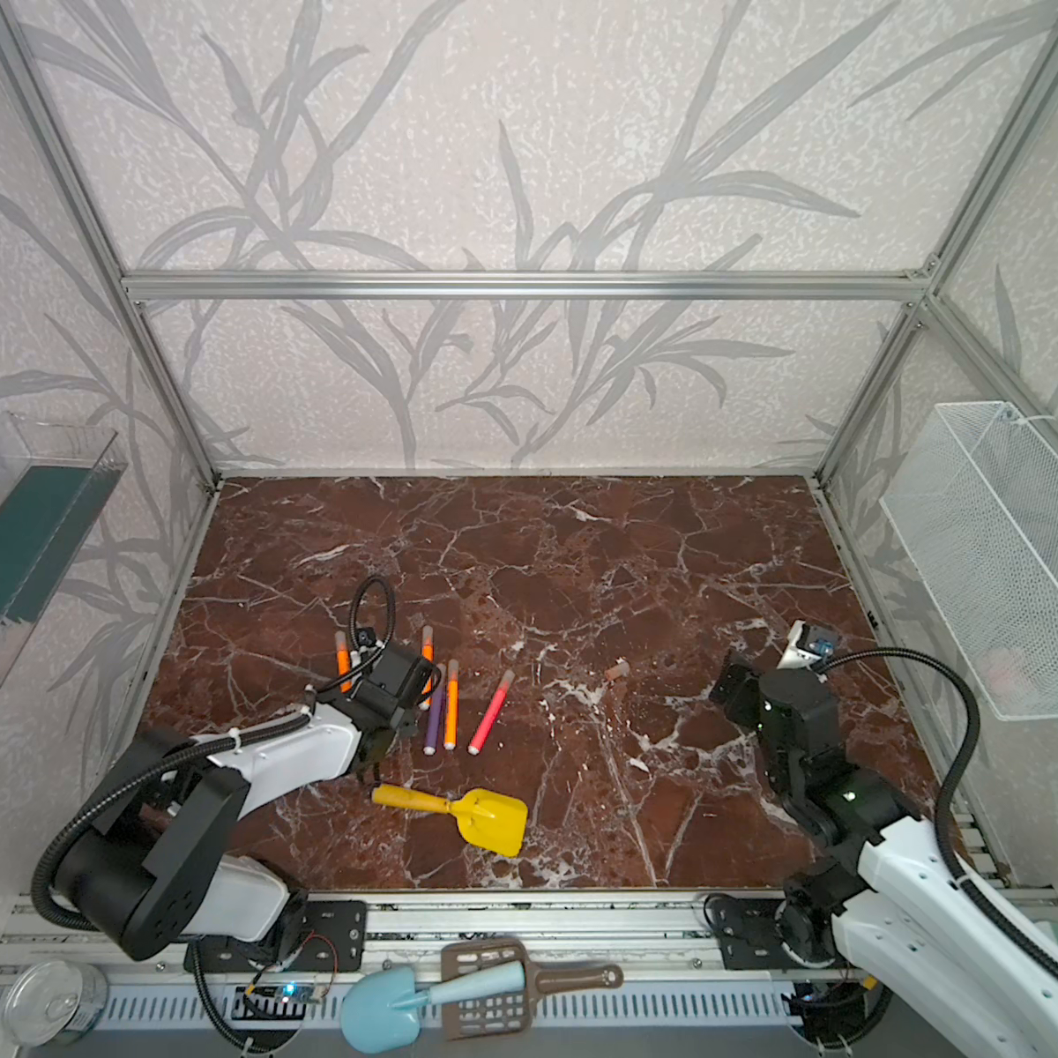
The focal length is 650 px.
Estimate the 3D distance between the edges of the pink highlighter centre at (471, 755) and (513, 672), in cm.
13.4
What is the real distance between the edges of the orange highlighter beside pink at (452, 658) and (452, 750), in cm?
13.5
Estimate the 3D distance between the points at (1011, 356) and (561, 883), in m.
0.892
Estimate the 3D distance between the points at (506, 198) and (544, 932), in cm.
94.2
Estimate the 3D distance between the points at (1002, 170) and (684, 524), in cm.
64.1
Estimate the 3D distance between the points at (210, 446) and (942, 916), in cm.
121.8
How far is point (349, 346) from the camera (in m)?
1.070
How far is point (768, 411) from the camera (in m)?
1.182
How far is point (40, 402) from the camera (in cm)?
82.8
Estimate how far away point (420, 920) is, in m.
0.774
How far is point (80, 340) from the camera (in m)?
0.903
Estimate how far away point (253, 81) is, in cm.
78.6
